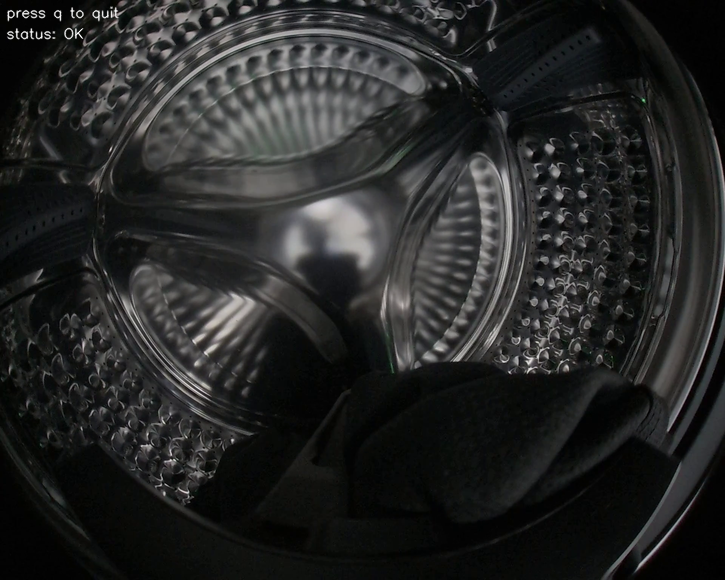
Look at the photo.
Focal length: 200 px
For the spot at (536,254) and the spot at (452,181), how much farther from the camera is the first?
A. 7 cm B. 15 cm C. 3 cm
C. 3 cm
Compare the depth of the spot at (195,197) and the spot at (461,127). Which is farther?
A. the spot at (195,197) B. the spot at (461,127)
B. the spot at (461,127)
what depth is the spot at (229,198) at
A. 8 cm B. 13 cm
B. 13 cm
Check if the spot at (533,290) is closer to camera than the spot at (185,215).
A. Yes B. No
B. No
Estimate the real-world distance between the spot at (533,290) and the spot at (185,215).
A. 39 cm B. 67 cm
A. 39 cm
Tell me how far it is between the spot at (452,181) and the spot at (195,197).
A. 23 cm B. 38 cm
A. 23 cm
